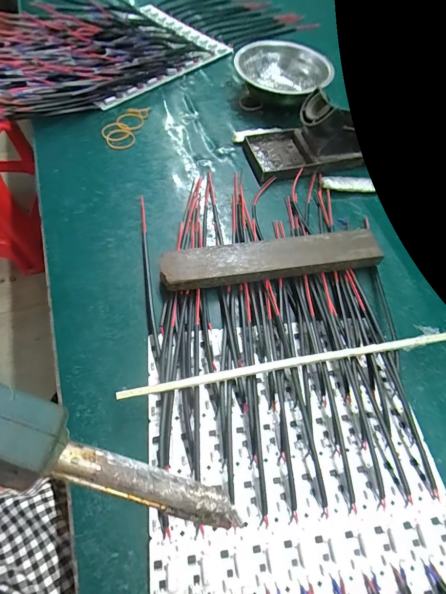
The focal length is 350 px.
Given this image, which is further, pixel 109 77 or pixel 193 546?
pixel 109 77

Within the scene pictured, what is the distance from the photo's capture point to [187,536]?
217 millimetres

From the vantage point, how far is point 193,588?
205 mm

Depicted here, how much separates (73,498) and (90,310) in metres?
0.142

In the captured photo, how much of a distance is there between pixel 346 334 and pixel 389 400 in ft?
0.196

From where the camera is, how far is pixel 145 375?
27.3cm

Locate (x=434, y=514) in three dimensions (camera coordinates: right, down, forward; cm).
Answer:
(14.0, 14.4, 23.2)

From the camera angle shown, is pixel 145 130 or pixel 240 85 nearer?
pixel 145 130

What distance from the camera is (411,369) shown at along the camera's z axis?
28.9cm

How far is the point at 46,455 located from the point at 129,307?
183 mm

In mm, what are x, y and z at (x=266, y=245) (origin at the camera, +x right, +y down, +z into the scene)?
(40, -47, 323)

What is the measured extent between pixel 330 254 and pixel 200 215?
0.442ft

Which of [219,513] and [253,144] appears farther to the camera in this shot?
[253,144]

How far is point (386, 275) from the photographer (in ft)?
1.100

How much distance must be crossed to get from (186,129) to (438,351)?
368 mm

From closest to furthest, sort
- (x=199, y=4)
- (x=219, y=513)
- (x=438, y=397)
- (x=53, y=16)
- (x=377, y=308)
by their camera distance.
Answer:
(x=219, y=513)
(x=438, y=397)
(x=377, y=308)
(x=53, y=16)
(x=199, y=4)

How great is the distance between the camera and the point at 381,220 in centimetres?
37.6

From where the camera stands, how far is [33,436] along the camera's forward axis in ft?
0.428

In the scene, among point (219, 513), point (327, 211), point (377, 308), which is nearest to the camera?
point (219, 513)

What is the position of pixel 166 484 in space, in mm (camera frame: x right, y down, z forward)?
(-25, 83, 155)

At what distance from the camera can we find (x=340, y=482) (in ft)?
0.783

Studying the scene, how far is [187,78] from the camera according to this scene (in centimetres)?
49.9

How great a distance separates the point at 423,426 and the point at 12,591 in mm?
320
